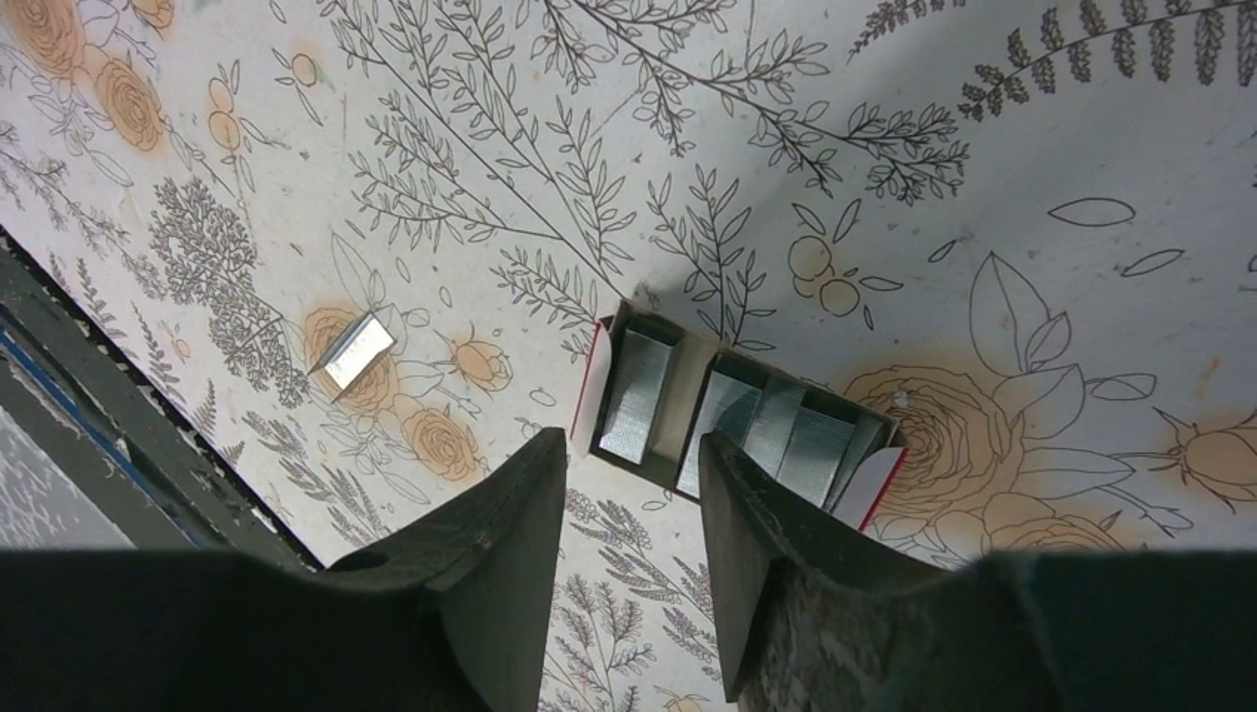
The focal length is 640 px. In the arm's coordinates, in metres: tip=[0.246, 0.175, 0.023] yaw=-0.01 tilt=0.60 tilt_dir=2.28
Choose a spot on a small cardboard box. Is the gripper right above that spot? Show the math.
Small cardboard box: pixel (691, 359)
Going straight down, the gripper lands at: (650, 419)
Gap right in the image ≈ 0.009 m
Gap up in the image ≈ 0.016 m
Image right, in the arm's axes = (cos(yaw), sin(yaw)) = (cos(-0.01), sin(-0.01)) = (1.000, -0.010)
Image up, in the arm's axes = (-sin(yaw), cos(yaw)) = (0.010, 1.000)
Move = gap right * image right + gap up * image up = 0.009 * (1.000, -0.010) + 0.016 * (0.010, 1.000) = (0.009, 0.016) m
Target = tip + move = (0.246, 0.175) + (0.009, 0.016) = (0.255, 0.191) m
Distance to move = sqrt(0.009^2 + 0.016^2) = 0.018 m
Lined up (within 0.02 m)? 0.018 < 0.02, so yes
